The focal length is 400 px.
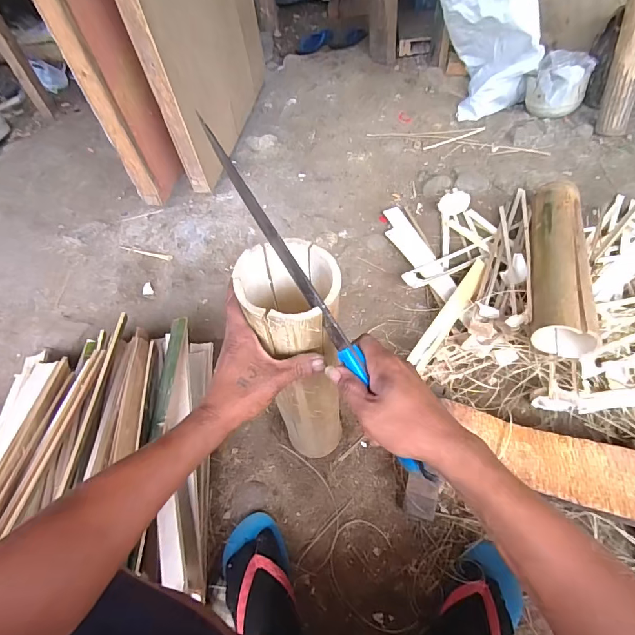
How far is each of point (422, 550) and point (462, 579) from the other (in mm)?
72

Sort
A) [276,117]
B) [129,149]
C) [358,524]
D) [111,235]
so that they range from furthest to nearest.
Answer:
[276,117] > [111,235] > [129,149] > [358,524]

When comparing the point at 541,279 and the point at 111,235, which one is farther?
the point at 111,235

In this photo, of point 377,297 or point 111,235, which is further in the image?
point 111,235

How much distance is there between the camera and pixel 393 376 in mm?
337

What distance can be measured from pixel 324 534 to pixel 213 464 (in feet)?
0.783

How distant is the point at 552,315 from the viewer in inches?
29.03

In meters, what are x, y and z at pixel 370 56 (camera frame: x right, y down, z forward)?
(0.213, -1.057, 1.626)

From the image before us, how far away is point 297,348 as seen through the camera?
416 millimetres

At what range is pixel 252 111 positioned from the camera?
4.721ft

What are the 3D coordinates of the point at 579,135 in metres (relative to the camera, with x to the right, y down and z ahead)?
(0.811, -0.562, 1.241)

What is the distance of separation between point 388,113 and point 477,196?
1.631ft

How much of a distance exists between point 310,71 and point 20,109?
1236mm

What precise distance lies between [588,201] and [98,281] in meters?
1.326

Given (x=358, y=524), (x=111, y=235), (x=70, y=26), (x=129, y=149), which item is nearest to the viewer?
(x=358, y=524)

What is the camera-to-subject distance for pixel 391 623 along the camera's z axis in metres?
0.620

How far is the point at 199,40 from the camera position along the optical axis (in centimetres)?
100.5

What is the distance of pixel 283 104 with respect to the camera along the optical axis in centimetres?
148.8

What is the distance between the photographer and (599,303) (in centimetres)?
83.7

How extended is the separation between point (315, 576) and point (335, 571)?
3.4 centimetres

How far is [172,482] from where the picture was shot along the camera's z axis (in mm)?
324

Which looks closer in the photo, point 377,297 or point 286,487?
point 286,487

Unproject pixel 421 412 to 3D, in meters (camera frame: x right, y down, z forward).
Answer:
(0.083, 0.076, 0.321)
